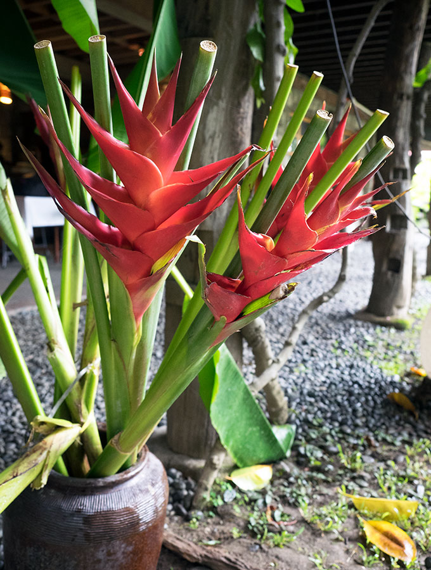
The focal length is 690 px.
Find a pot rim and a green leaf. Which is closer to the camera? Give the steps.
Pot rim: pixel (99, 481), depth ≈ 107.0 cm
Green leaf: pixel (241, 415), depth ≈ 141.5 cm
Comparison: 107.0 < 141.5
Closer to the camera: pot rim
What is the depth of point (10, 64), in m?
1.214
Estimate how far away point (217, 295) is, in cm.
81.7
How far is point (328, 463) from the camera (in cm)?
202.2
